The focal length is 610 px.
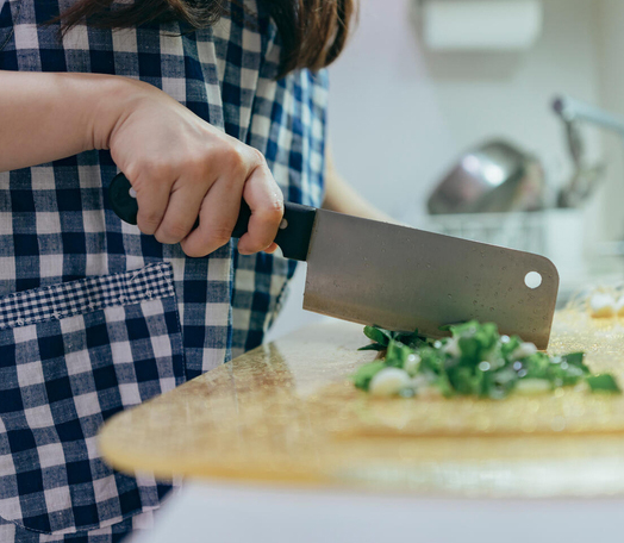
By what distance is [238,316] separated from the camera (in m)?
0.69

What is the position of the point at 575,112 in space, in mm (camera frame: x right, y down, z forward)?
(557, -336, 1279)

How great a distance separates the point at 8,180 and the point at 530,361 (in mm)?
446

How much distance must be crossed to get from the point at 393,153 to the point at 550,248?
571 millimetres

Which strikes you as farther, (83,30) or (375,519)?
(83,30)

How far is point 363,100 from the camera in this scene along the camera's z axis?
1886 mm

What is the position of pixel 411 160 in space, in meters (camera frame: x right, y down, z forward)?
(0.31, -0.35, 1.91)

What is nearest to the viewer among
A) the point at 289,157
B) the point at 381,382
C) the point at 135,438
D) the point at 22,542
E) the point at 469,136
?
the point at 135,438

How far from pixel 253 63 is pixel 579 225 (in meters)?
1.28

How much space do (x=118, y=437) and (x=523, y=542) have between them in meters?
0.23

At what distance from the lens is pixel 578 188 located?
1.66m

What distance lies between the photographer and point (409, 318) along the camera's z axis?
23.2 inches

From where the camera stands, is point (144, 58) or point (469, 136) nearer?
point (144, 58)

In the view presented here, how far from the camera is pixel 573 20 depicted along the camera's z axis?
1.87 meters

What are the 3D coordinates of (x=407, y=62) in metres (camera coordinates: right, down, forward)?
(0.30, -0.65, 1.88)

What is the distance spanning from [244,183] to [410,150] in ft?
4.83

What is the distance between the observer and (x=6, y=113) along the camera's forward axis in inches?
17.8

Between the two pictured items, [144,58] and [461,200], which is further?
[461,200]

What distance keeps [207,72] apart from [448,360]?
35cm

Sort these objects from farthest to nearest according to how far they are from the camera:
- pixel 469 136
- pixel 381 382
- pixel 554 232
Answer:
pixel 469 136 > pixel 554 232 > pixel 381 382

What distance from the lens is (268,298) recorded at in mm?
731

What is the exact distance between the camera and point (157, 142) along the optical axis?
1.55 feet

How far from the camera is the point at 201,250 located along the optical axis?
0.53 meters
